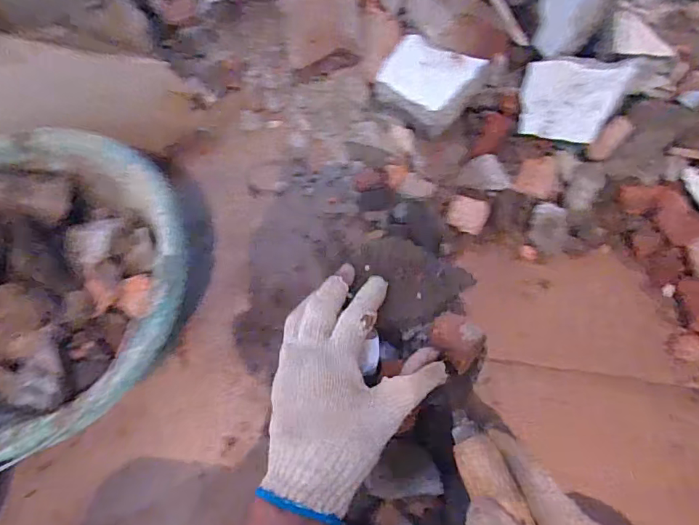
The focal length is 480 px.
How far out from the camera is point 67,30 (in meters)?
0.424

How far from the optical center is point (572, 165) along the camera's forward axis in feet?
1.726

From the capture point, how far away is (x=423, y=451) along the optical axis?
436 millimetres

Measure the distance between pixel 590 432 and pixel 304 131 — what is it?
471mm

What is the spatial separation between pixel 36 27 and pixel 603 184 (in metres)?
0.558

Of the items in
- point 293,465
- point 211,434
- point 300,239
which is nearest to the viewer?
point 293,465

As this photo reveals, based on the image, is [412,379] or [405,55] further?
[405,55]

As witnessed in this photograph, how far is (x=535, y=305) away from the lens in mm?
543

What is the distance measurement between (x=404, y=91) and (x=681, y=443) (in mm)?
458

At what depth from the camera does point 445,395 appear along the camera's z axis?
15.61 inches

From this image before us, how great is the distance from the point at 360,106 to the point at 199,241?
25.3cm

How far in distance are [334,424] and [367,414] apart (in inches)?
0.99

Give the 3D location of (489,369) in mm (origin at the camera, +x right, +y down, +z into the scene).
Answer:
(153, 116, 522)

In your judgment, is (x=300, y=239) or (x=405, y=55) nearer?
(x=405, y=55)

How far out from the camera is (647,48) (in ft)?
1.493

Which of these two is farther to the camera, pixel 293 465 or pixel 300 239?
pixel 300 239

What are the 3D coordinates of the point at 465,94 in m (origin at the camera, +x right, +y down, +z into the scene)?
(0.120, -0.173, 0.494)

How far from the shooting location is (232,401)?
0.505 metres

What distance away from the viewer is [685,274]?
52.0 centimetres

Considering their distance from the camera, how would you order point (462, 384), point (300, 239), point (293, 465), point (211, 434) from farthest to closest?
point (300, 239) → point (211, 434) → point (462, 384) → point (293, 465)

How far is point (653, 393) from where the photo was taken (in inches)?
19.88

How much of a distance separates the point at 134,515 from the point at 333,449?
0.263 meters

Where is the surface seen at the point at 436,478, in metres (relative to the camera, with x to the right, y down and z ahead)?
(0.078, 0.192, 0.427)
